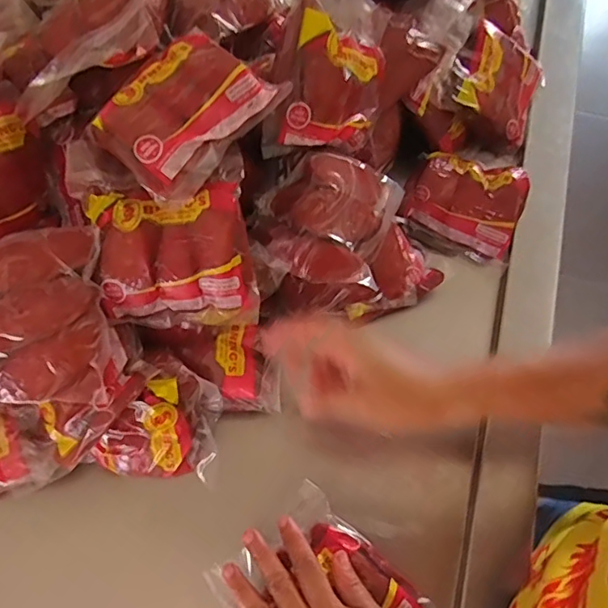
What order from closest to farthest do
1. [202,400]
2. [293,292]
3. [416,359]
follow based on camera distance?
[202,400] < [293,292] < [416,359]

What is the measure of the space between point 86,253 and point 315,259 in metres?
0.190

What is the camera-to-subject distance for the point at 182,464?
0.482m

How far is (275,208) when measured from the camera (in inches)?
18.55

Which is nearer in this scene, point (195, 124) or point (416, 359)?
point (195, 124)

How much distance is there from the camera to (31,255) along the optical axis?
0.386 metres

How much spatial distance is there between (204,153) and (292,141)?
0.344ft

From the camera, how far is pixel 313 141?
1.542 ft

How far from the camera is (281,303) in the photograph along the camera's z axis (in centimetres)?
50.6

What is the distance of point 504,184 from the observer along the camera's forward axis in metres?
0.569

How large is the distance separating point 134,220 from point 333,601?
0.326 m

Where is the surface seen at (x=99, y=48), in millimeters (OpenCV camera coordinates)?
(-160, -200, 405)

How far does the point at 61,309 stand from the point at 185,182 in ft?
0.441

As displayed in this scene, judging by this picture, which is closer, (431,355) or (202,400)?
(202,400)

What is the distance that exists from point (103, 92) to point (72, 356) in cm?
24.3

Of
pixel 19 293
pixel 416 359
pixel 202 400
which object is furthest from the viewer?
pixel 416 359

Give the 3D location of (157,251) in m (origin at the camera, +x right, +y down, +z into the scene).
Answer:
(-0.115, -0.041, 0.405)

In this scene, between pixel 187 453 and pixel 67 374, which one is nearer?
pixel 67 374

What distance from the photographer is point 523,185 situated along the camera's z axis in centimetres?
57.0

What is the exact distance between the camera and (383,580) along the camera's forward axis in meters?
0.425

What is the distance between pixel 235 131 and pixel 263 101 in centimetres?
3.1

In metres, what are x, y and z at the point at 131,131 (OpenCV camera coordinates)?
(-0.127, -0.127, 0.383)

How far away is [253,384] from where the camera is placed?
0.465 meters
